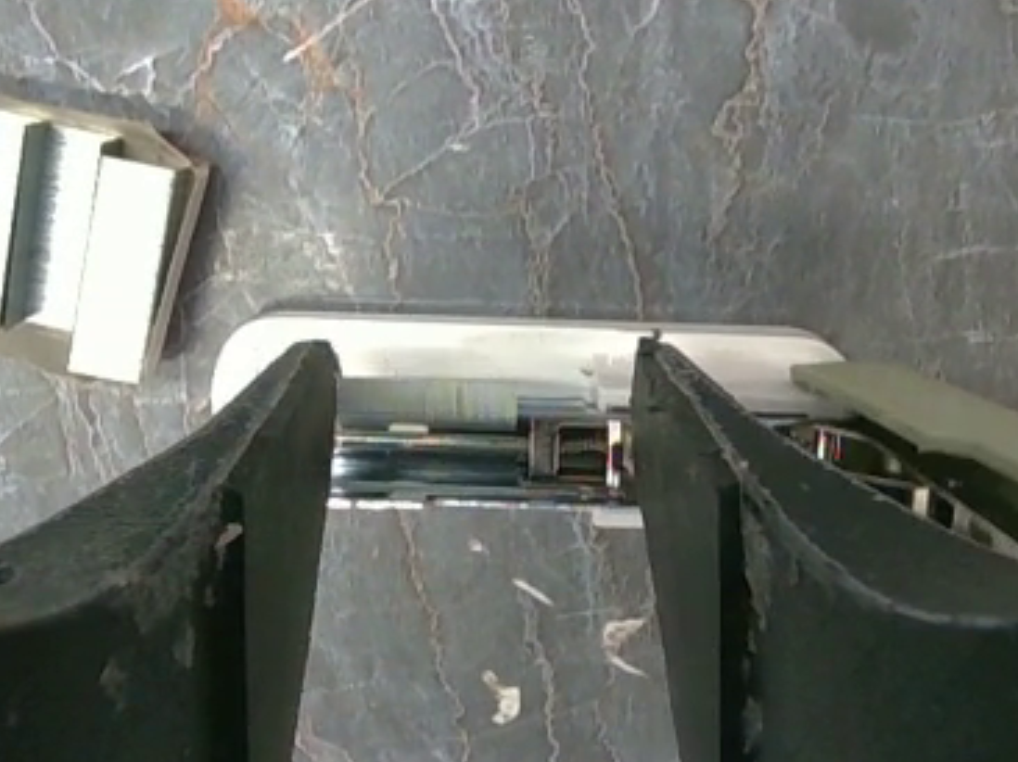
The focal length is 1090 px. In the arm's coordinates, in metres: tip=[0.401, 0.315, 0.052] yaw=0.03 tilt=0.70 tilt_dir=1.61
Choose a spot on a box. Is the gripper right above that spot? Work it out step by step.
Box: pixel (29, 229)
Where the gripper would land: (481, 324)
Gap right in the image ≈ -0.077 m
Gap up in the image ≈ 0.014 m
Image right, in the arm's axes = (cos(yaw), sin(yaw)) = (cos(0.03), sin(0.03)) = (1.000, 0.030)
Image up, in the arm's axes = (-sin(yaw), cos(yaw)) = (-0.030, 1.000)
Move = gap right * image right + gap up * image up = -0.077 * (1.000, 0.030) + 0.014 * (-0.030, 1.000) = (-0.077, 0.012) m
Target = tip + move = (0.401, 0.315) + (-0.077, 0.012) = (0.324, 0.327) m
Distance to move = sqrt((-0.077)^2 + 0.012^2) = 0.078 m
Lined up (within 0.02 m)? 0.078 >= 0.02, so no
